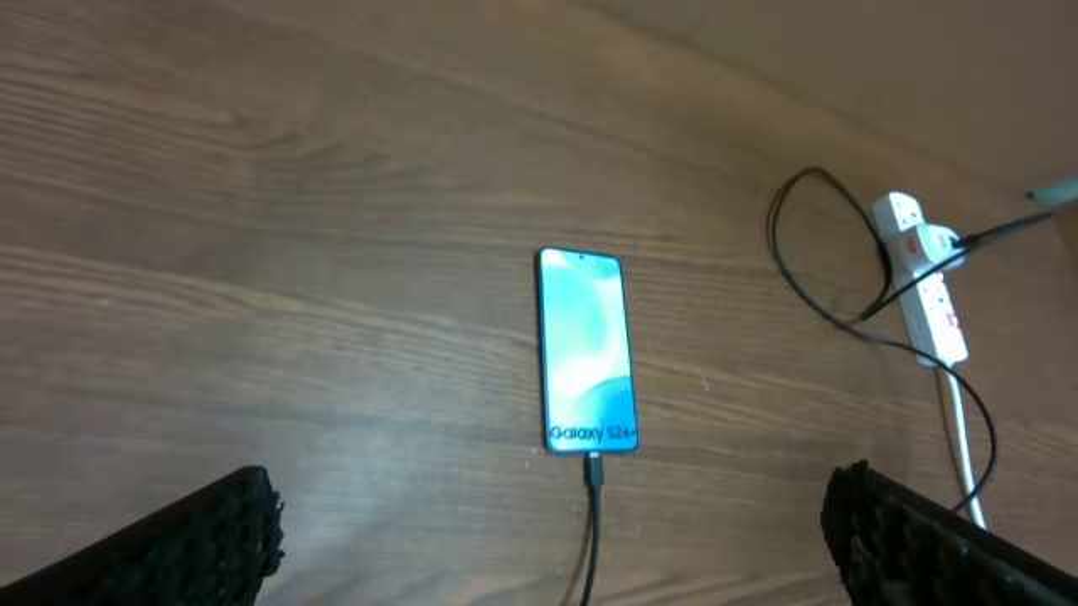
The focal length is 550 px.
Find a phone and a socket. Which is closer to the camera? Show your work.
Phone: at (590, 389), depth ≈ 40.8 cm
Socket: at (930, 313), depth ≈ 59.7 cm
Comparison: 40.8 < 59.7
Closer: phone
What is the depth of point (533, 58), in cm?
50.9
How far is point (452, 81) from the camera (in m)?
0.460
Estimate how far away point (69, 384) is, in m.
0.288
